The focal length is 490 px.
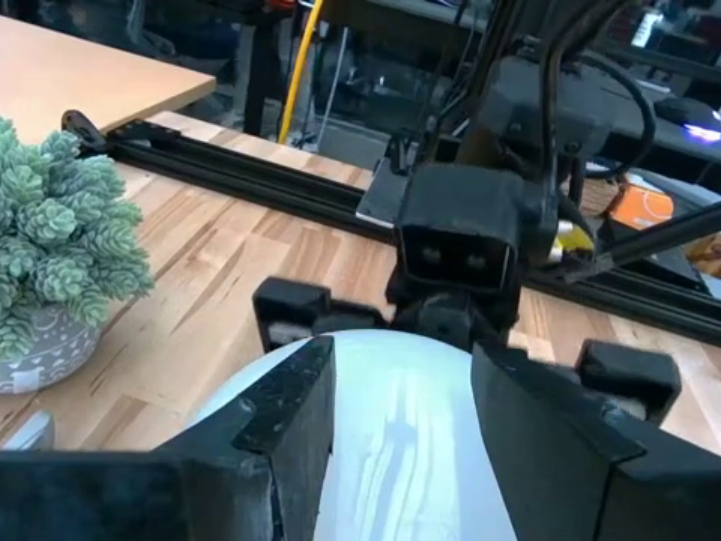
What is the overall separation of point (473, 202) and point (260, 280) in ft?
0.88

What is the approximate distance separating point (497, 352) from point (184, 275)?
0.35m

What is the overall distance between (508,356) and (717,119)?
964mm

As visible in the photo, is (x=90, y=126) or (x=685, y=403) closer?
(x=685, y=403)

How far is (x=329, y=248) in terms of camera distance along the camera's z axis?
488 mm

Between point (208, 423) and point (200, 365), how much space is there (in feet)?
0.92

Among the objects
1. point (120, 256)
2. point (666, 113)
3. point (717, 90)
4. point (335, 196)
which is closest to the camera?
point (120, 256)

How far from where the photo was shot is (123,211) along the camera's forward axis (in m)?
0.28

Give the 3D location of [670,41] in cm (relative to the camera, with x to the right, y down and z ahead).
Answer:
(185.2, -137.1, 295.8)

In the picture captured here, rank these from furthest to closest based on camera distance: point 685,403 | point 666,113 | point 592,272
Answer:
point 666,113, point 592,272, point 685,403

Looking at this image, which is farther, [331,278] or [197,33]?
[197,33]

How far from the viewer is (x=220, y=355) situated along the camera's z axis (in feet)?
1.12

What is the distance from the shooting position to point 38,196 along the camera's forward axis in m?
0.23

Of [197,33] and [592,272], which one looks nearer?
[592,272]

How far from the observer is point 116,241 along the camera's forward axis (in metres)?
0.26

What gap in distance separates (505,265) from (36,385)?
26.1 centimetres

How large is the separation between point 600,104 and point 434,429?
17.1 centimetres

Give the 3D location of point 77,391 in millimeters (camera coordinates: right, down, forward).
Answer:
(-173, 74, 289)

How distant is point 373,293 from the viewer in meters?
0.44

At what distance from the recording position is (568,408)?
71 millimetres

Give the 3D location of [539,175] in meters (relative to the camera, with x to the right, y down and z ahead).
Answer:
(0.082, -0.044, 0.227)

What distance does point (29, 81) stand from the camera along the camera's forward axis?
2.184ft

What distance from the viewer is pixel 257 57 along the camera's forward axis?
2.06 m
